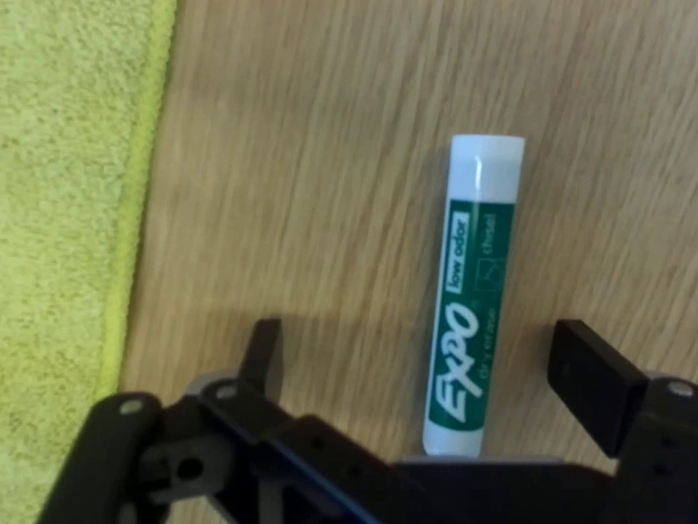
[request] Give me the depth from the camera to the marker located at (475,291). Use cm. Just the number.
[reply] 14.3
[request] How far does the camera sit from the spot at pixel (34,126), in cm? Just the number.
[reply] 13.9
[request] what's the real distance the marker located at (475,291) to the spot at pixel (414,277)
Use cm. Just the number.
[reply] 2.3
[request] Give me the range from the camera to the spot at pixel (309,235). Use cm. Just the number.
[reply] 15.5
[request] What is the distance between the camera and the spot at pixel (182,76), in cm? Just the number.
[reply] 14.2
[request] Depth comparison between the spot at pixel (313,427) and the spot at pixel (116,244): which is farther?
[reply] spot at pixel (116,244)
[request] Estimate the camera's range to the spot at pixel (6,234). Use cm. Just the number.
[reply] 14.3
